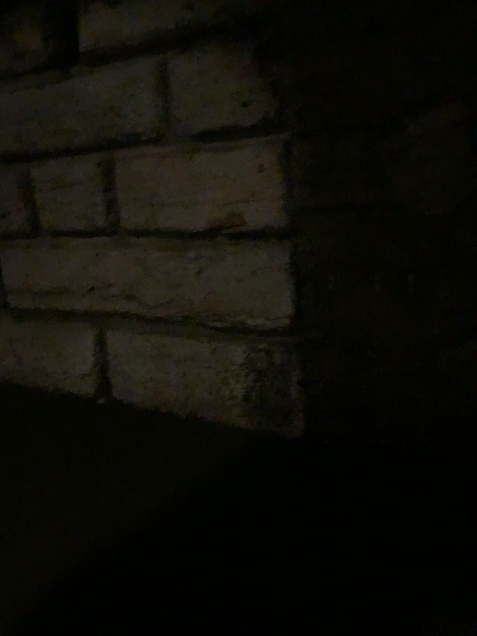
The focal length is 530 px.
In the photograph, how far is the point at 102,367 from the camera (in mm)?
3127

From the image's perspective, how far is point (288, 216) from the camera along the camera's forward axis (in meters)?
2.32

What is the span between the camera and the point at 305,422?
8.50 ft

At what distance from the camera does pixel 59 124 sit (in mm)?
2852

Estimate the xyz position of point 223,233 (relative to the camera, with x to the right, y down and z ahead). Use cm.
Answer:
(-7, -37, 252)

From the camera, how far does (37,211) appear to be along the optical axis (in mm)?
3105

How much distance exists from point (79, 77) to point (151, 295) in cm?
120

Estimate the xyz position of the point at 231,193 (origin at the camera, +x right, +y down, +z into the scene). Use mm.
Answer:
(-29, -541, 2441)

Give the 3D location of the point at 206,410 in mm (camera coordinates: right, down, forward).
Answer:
(-165, 522, 2789)

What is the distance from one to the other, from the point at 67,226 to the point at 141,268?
55cm

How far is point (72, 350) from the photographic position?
3219 millimetres

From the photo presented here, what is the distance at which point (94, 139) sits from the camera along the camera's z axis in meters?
2.78

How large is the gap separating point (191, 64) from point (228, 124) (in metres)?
0.32

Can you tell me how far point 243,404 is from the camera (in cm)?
268

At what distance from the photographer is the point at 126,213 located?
2.77 m
